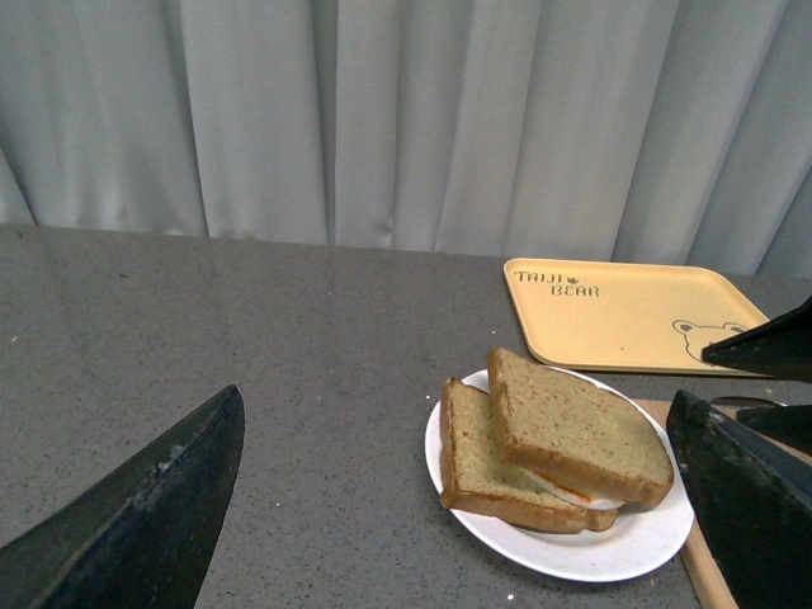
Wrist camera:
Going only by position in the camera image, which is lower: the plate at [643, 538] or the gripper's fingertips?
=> the plate at [643, 538]
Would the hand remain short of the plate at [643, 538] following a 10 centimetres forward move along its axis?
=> yep
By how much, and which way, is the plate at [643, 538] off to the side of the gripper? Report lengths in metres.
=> 0.154 metres to the right
